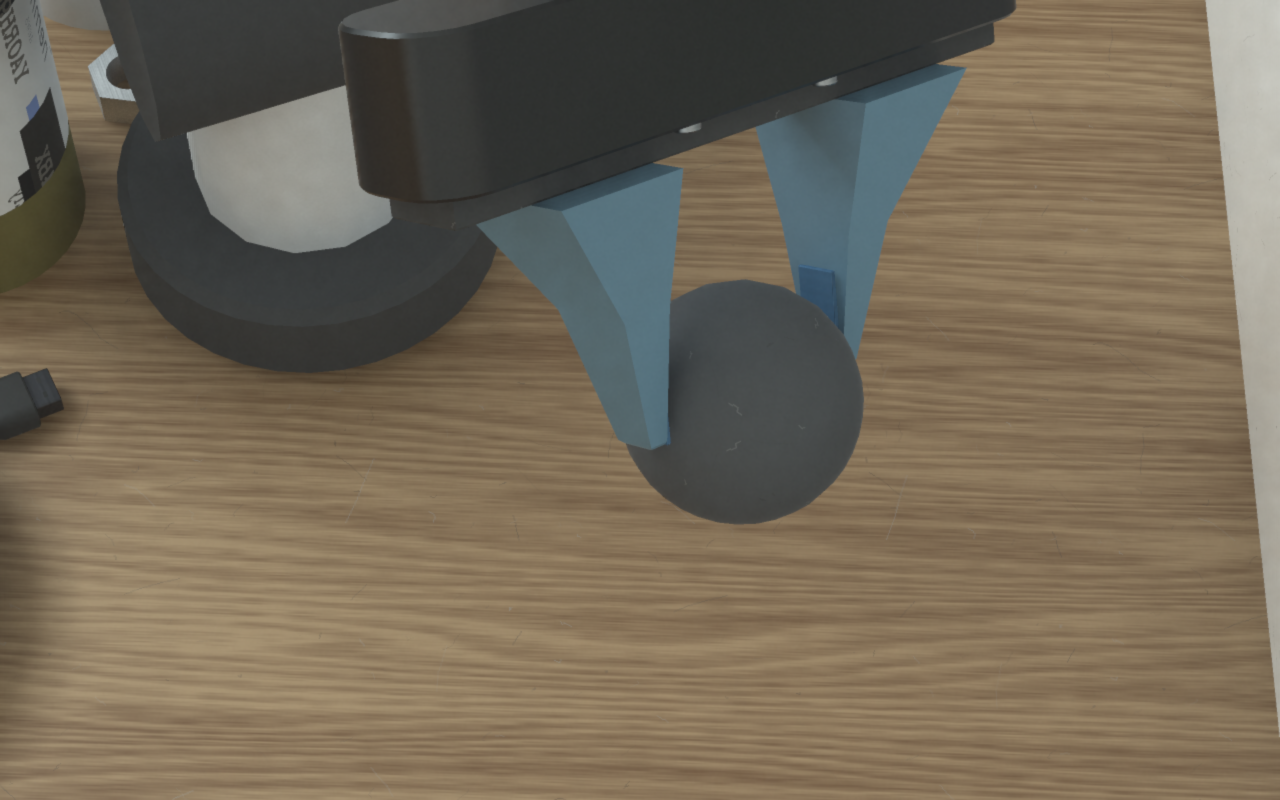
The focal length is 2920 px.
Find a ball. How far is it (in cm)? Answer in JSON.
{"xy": [753, 404], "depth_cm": 50.4}
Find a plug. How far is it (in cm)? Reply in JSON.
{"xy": [26, 402], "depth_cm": 95.1}
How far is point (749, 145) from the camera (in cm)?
102.7
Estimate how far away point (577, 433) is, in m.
0.961
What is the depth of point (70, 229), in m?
0.995
